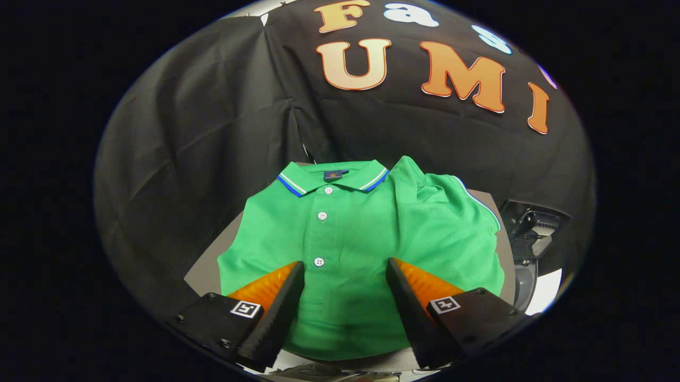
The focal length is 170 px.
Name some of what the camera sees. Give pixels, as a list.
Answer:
- green polo shirt [350, 234]

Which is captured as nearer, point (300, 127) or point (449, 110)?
point (449, 110)

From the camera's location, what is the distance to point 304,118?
0.74 metres

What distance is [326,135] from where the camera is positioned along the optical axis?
81.4cm

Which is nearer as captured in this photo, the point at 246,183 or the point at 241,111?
the point at 241,111

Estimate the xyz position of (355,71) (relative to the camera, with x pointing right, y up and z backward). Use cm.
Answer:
(4.2, 57.3, -52.1)

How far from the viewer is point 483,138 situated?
516 mm

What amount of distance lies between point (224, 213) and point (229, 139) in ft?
1.08

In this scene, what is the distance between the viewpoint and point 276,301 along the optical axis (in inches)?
3.00

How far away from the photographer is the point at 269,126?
0.62m

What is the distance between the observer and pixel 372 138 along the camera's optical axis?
0.74 metres

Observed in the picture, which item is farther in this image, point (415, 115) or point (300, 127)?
point (300, 127)

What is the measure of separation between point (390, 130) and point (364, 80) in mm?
279

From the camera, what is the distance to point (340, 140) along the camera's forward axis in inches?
31.65

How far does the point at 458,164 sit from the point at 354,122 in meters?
0.53

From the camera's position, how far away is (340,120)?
72.6cm

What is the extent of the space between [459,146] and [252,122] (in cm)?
87.4

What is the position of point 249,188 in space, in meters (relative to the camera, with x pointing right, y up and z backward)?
(-0.399, 0.028, -0.638)
